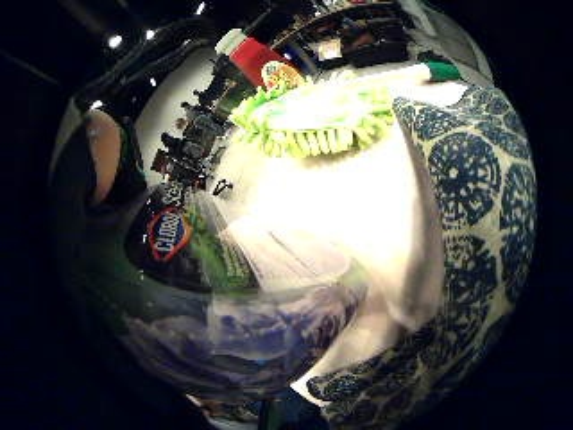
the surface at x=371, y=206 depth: 100 mm
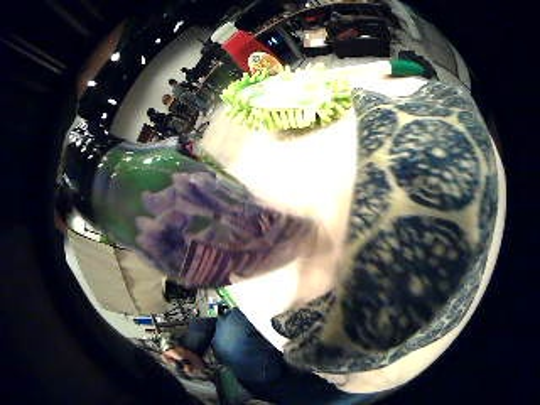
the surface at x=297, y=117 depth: 140 mm
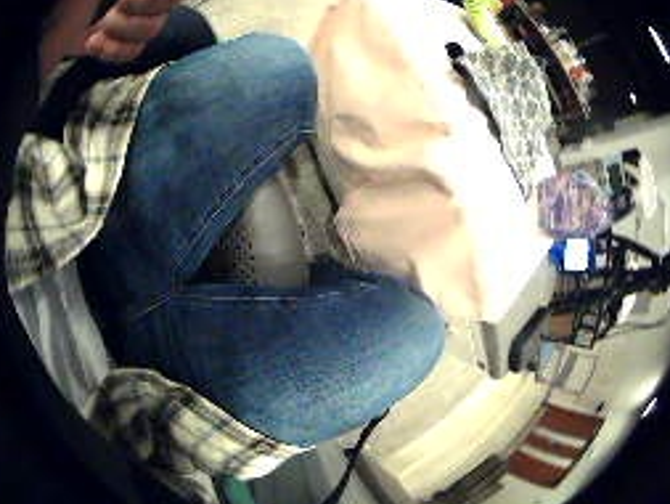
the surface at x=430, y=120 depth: 201 mm
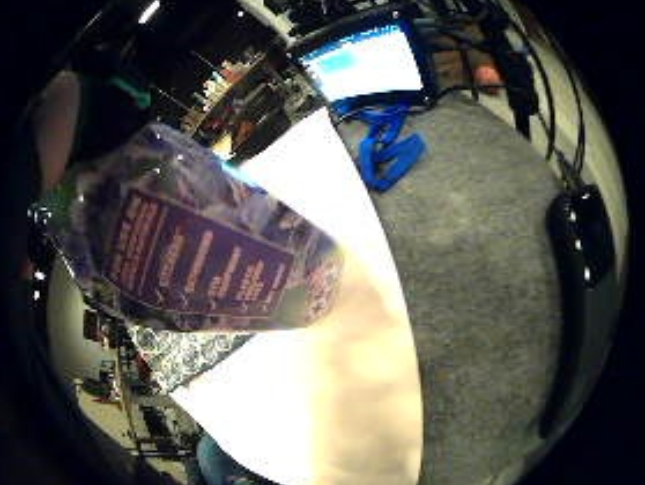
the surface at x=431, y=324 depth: 82 mm
